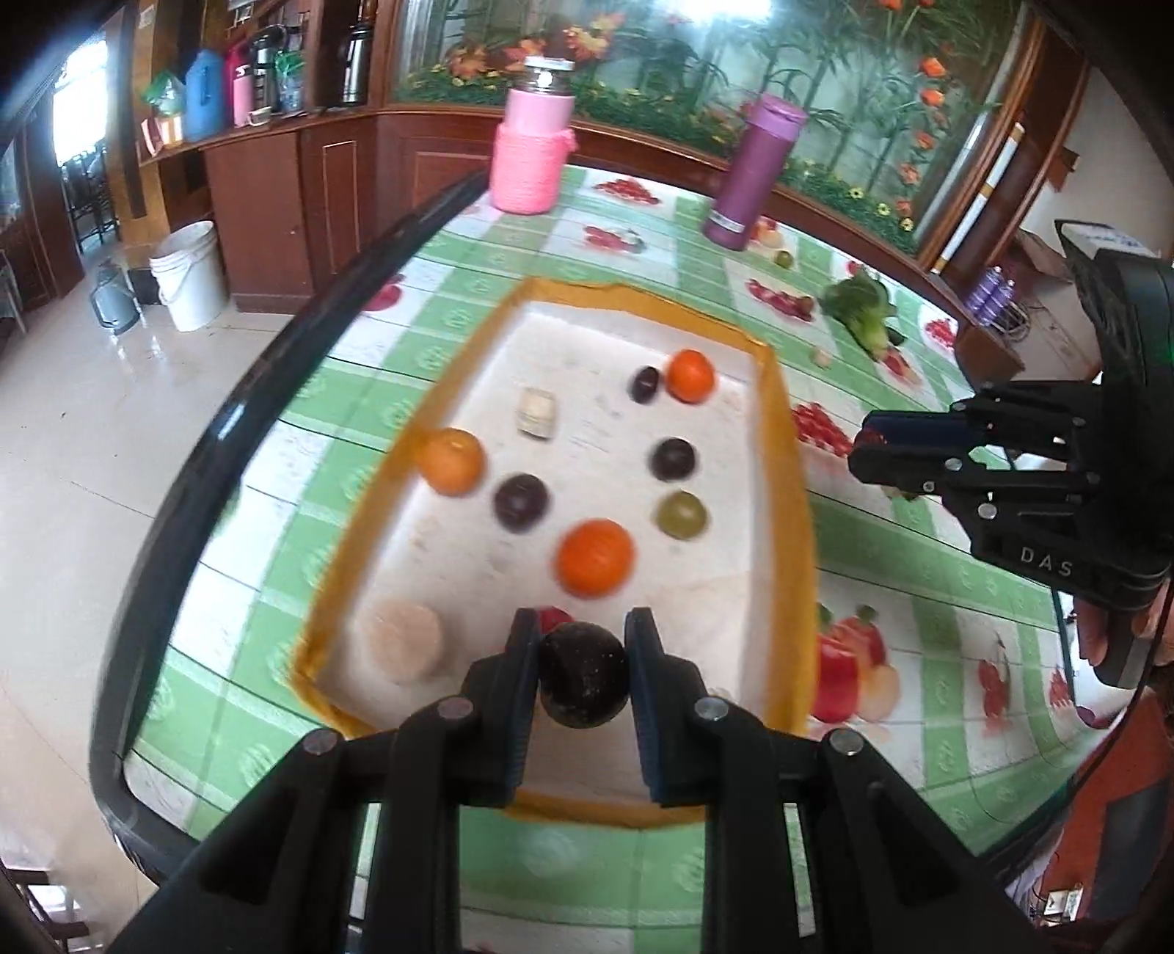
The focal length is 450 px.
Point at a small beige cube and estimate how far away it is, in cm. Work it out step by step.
Location: (540, 405)
Endpoints: (533, 436), (540, 389)
Span in pixels = sqrt((540 - 533)^2 + (436 - 389)^2) = 48 px
Real span: about 2.5 cm
Depth = focal length * real span / span in pixels = 450 * 2.5 / 48 = 23.4 cm
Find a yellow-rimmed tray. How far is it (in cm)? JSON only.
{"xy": [731, 597], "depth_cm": 22.1}
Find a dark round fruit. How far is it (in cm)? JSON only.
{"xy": [580, 657], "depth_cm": 10.6}
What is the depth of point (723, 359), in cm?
30.6
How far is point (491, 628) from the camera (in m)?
0.19
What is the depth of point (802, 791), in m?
0.06
